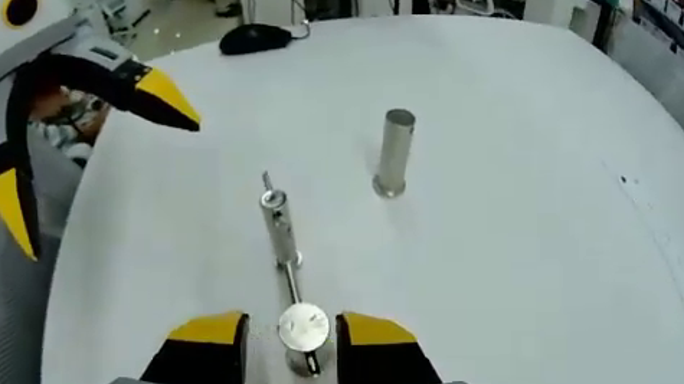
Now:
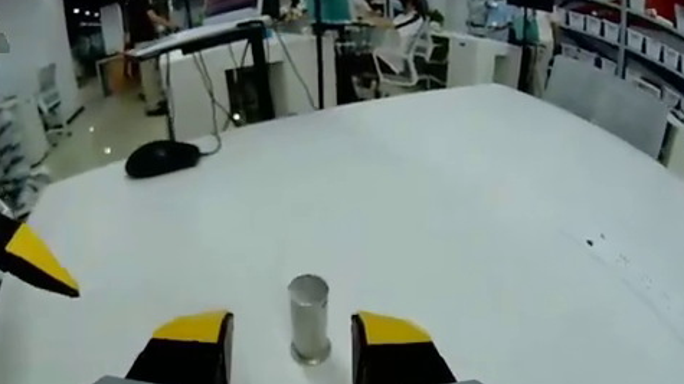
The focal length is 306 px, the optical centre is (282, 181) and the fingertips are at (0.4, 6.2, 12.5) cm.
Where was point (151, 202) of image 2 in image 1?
[244, 75]
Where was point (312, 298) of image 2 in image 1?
[402, 122]
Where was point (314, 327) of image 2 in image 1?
[399, 153]
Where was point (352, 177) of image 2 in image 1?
[428, 70]
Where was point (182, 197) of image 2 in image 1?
[275, 70]
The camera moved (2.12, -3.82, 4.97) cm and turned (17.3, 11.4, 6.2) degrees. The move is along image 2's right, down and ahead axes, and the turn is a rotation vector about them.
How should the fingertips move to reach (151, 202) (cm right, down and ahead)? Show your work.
Same point in image 1: (244, 75)
Lens distortion: too large to triangulate
Depth ≈ 33.1 cm
Right of the camera ≈ -15.1 cm
Down from the camera ≈ 2.4 cm
From the fingertips = (right, down, depth) - fingertips = (-15.1, 2.4, 33.1) - (0.4, 6.2, 12.5) = (-15.5, -3.8, 20.6) cm
Would the fingertips close on that exact spot? no
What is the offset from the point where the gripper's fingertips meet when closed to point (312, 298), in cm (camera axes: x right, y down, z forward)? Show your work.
Same point in image 1: (402, 122)
Lens distortion: too large to triangulate
Depth ≈ 13.2 cm
Right of the camera ≈ 1.4 cm
Down from the camera ≈ 5.3 cm
From the fingertips = (right, down, depth) - fingertips = (1.4, 5.3, 13.2) - (0.4, 6.2, 12.5) = (1.0, -0.9, 0.7) cm
Would the fingertips close on that exact spot? maybe
